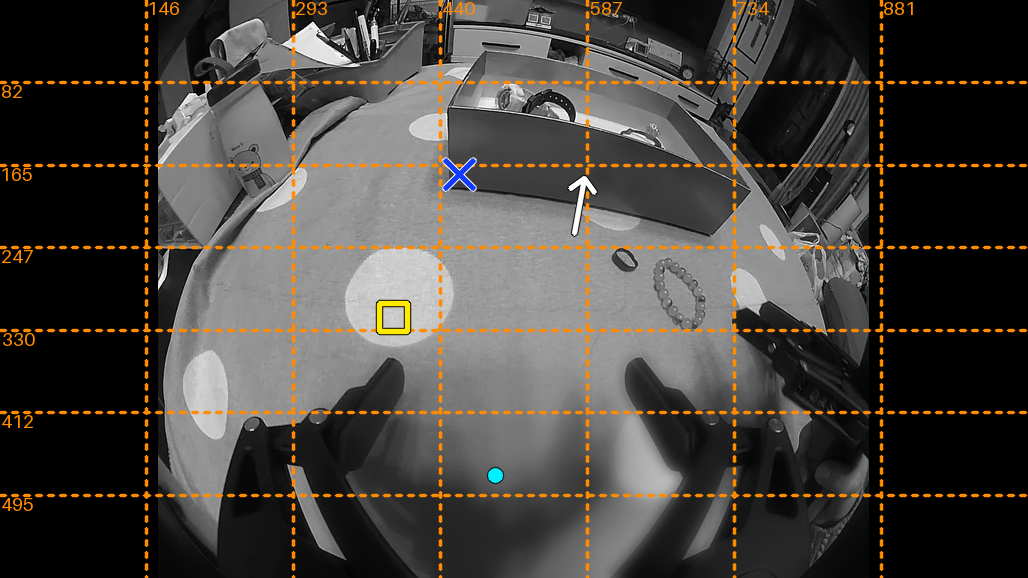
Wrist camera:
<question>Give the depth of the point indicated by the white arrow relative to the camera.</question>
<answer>19.7 cm.</answer>
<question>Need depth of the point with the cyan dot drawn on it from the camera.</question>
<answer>11.6 cm.</answer>
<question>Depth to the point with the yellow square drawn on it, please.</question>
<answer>15.2 cm.</answer>
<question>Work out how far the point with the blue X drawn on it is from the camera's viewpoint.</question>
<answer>19.8 cm.</answer>
